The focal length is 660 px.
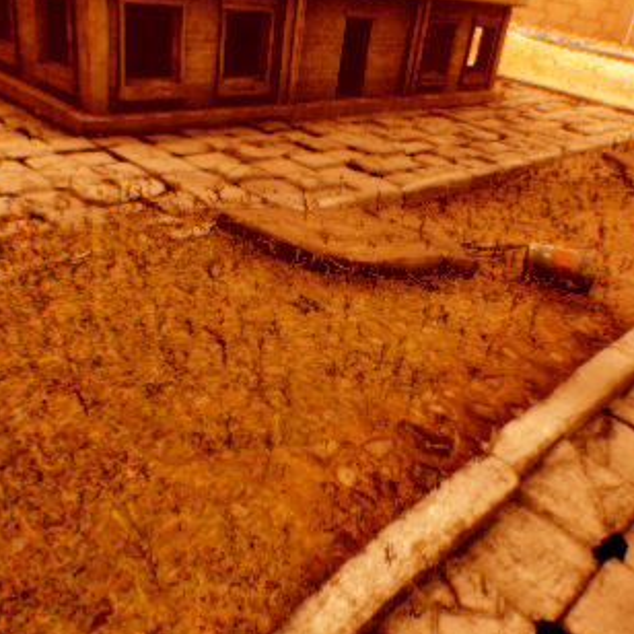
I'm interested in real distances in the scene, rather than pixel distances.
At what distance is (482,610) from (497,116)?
18.8 metres

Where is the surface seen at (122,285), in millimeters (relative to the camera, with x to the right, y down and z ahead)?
(-1835, -307, 6333)

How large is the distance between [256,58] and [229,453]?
1403 cm

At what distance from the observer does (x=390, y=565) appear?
3847 mm

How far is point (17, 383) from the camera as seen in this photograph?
5.37 m

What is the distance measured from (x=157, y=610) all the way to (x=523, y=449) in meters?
2.93

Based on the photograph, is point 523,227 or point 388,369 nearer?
point 388,369

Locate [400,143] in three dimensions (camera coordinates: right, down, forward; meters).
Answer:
(2.05, -4.22, 15.86)

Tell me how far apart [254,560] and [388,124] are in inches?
591

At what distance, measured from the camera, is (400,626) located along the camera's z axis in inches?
146

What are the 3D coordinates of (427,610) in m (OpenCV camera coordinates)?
(0.63, 1.66, 3.71)

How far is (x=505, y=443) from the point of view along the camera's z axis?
5.09 metres

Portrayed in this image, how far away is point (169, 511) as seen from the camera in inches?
160

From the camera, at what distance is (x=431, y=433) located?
510cm

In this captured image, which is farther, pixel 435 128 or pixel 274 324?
pixel 435 128

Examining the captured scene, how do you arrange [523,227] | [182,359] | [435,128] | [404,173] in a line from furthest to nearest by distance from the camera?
1. [435,128]
2. [404,173]
3. [523,227]
4. [182,359]

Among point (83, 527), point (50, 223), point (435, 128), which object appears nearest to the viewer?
point (83, 527)

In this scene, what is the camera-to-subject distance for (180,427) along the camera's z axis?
4.68 metres

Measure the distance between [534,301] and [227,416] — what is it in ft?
15.7

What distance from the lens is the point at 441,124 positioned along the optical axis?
18.3 meters

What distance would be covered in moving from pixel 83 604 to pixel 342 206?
835 centimetres

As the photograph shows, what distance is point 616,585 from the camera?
4164 millimetres

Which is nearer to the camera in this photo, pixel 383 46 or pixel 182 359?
pixel 182 359
